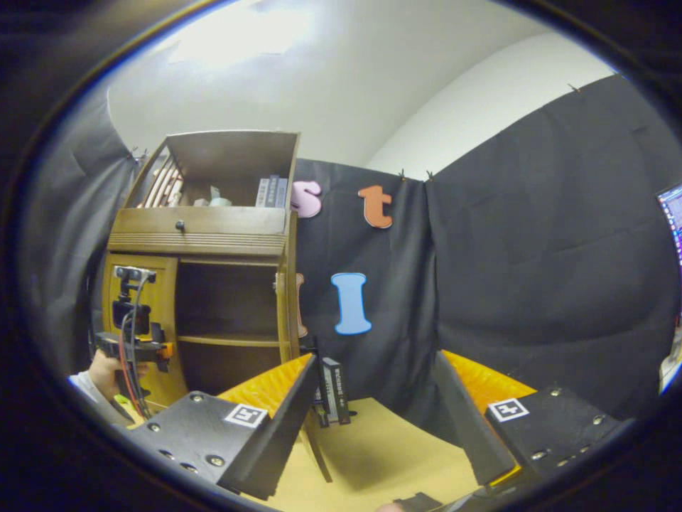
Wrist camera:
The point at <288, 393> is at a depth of 0.098 m.
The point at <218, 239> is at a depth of 0.515 m.
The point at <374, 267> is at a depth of 1.093 m.
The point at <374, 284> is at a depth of 1.060 m.
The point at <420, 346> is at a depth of 1.002 m.
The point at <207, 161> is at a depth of 0.799 m.
